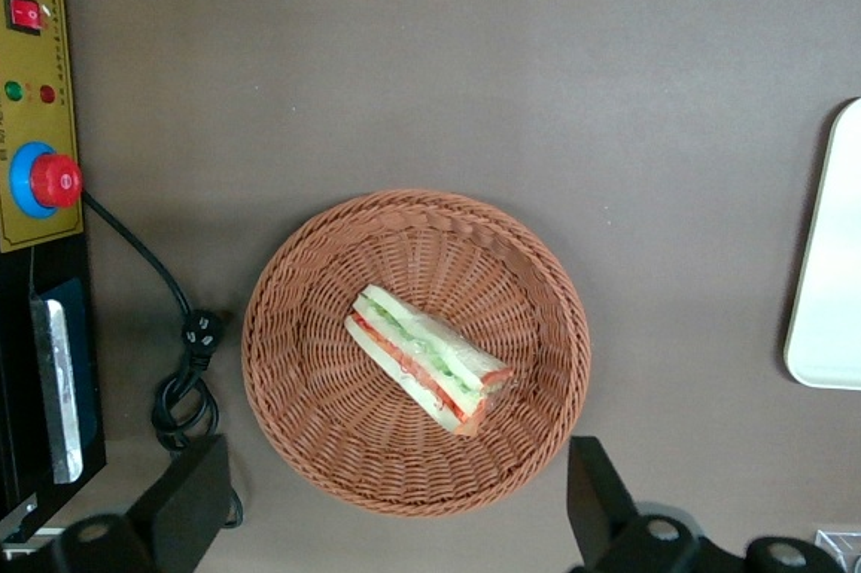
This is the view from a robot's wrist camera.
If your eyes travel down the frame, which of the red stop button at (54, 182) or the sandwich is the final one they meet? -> the sandwich
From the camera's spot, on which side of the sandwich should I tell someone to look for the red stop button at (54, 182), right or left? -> left
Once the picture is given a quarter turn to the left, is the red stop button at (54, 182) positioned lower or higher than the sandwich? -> lower
